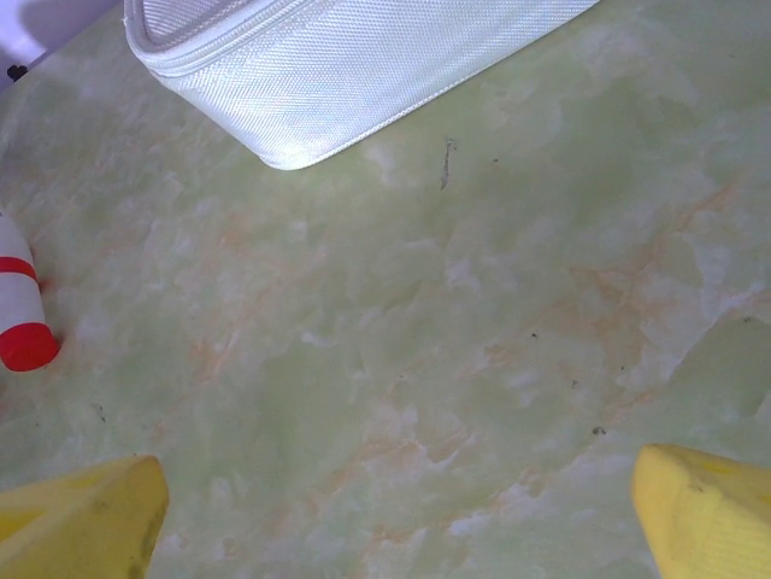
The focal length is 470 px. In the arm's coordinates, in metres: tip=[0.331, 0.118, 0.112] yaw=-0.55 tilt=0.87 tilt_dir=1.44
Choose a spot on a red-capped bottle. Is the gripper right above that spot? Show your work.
Red-capped bottle: at (18, 314)
Where the gripper would land: (513, 463)
Gap right in the picture ~ -0.306 m
Gap up in the picture ~ 0.096 m
Picture right, in the arm's axes = (cos(yaw), sin(yaw)) = (cos(-0.55), sin(-0.55)) = (0.853, -0.523)
Picture up, in the arm's axes = (-sin(yaw), cos(yaw)) = (0.523, 0.853)
Move = gap right * picture right + gap up * picture up = -0.306 * (0.853, -0.523) + 0.096 * (0.523, 0.853) = (-0.211, 0.242) m
New position = tip + move = (0.331, 0.118) + (-0.211, 0.242) = (0.120, 0.360) m
Length of the move = sqrt((-0.211)**2 + 0.242**2) = 0.321 m
Lined up (within 0.02 m)? 0.321 >= 0.02, so no
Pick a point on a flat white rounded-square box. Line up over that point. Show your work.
Flat white rounded-square box: at (337, 60)
Where the gripper would land: (513, 463)
Gap right in the picture ~ -0.043 m
Gap up in the picture ~ 0.162 m
Picture right, in the arm's axes = (cos(yaw), sin(yaw)) = (cos(-0.55), sin(-0.55)) = (0.853, -0.523)
Picture up, in the arm's axes = (-sin(yaw), cos(yaw)) = (0.523, 0.853)
Move = gap right * picture right + gap up * picture up = -0.043 * (0.853, -0.523) + 0.162 * (0.523, 0.853) = (0.048, 0.161) m
New position = tip + move = (0.331, 0.118) + (0.048, 0.161) = (0.379, 0.279) m
Length of the move = sqrt(0.048**2 + 0.161**2) = 0.168 m
Lined up before moving (within 0.02 m)? 0.168 >= 0.02, so no
